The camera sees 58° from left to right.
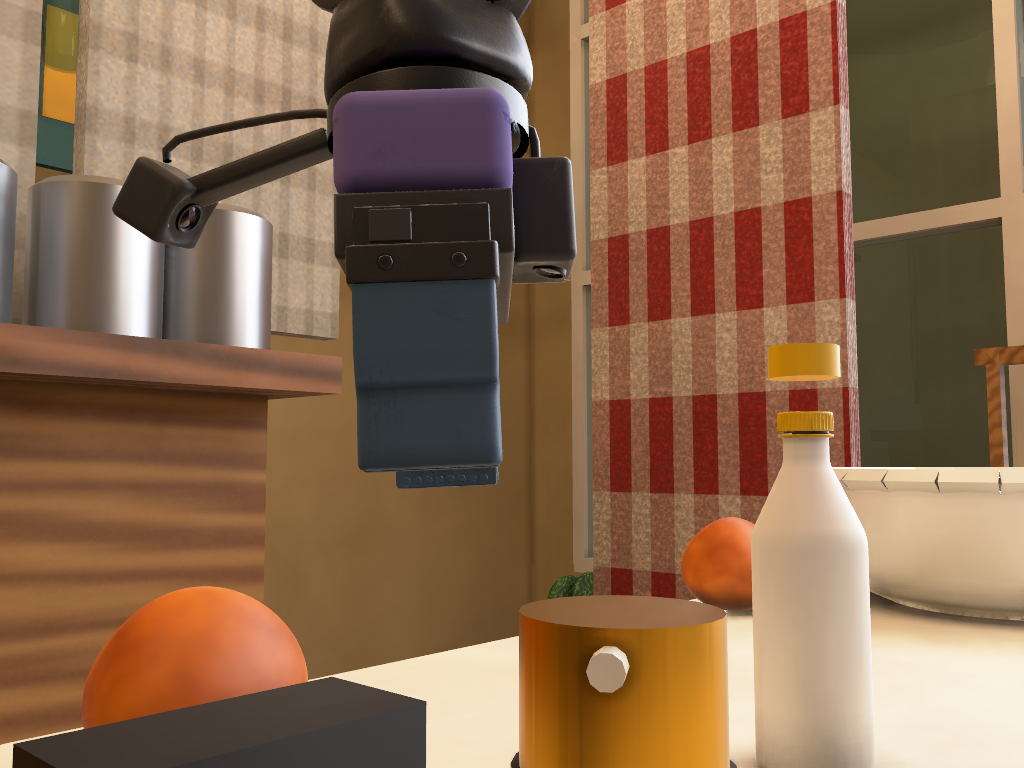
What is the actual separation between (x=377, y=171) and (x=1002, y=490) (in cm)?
96.9

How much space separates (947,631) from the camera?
1022 mm

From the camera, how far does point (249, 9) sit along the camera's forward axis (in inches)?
60.26

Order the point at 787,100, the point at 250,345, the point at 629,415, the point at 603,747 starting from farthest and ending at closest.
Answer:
the point at 629,415 > the point at 787,100 > the point at 250,345 > the point at 603,747

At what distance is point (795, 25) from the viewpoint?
1.672m

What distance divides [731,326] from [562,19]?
130.35 inches

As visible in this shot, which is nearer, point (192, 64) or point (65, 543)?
point (65, 543)

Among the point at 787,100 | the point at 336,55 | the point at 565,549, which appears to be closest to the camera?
the point at 336,55

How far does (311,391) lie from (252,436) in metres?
0.118

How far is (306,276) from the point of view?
5.198 feet

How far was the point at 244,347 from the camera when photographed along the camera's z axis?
1138mm

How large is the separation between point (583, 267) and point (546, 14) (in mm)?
2005

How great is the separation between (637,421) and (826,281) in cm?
46.4

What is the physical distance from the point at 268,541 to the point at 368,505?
19.01 inches

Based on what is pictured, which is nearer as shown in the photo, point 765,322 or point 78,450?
point 78,450

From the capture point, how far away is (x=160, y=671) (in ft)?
1.584

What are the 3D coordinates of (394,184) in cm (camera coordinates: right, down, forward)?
(-3.5, -5.9, 27.0)

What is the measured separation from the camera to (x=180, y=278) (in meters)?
1.198

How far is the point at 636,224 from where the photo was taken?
74.23 inches

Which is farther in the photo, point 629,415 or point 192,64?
point 629,415

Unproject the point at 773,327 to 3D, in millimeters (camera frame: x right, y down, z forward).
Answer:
(474, -102, 1666)

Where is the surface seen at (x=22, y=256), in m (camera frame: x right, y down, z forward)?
(-0.663, -0.173, 1.246)

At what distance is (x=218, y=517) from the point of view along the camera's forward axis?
3.963 ft
